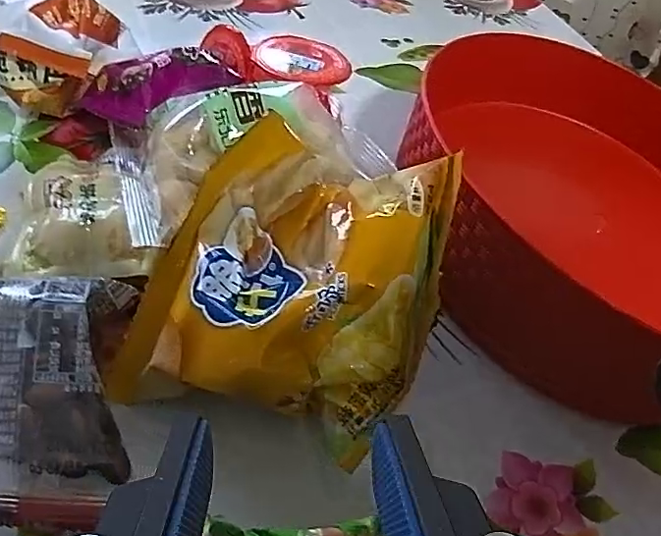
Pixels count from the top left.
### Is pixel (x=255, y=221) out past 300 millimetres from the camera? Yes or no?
no

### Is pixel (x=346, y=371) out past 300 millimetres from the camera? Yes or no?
no

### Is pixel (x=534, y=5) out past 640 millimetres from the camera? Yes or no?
no

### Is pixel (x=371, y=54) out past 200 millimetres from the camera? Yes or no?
yes

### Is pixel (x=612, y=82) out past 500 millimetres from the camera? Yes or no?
no

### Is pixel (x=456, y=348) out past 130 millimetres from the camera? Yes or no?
yes

